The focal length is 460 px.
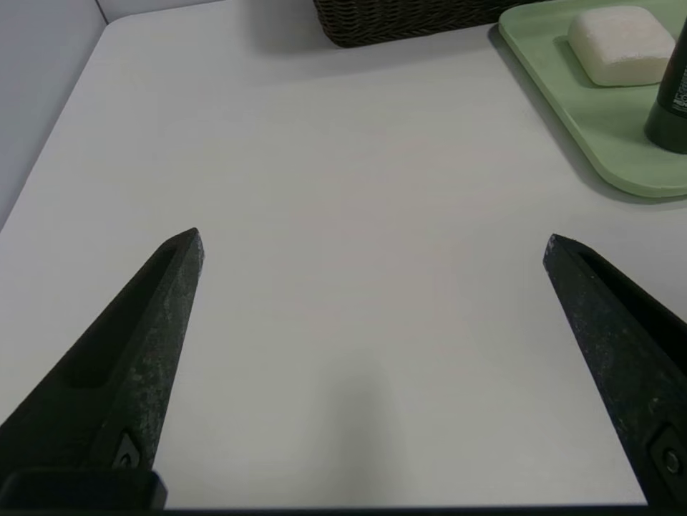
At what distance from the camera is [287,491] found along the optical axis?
0.205 meters

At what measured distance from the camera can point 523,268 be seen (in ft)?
0.877

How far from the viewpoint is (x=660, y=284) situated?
0.825 ft

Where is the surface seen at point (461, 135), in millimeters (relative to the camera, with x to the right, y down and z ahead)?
(90, -93, 351)

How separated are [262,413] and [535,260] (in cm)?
17.6

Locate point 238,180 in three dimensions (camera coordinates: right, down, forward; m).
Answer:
(-0.079, -0.058, 0.347)

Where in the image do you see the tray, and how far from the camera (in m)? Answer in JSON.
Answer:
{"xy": [606, 135], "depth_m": 0.330}

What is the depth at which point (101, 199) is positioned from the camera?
35.0cm

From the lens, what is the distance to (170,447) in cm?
22.3

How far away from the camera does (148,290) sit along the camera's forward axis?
95 millimetres

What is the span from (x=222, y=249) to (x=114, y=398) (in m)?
0.239

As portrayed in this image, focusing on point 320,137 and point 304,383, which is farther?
point 320,137

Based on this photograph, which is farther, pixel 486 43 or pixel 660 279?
pixel 486 43

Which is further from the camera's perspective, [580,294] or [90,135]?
[90,135]

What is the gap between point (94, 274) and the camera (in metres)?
0.301

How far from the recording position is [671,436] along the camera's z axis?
3.02 inches

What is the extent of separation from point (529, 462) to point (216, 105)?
37.1 centimetres

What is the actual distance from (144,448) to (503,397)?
0.601 feet
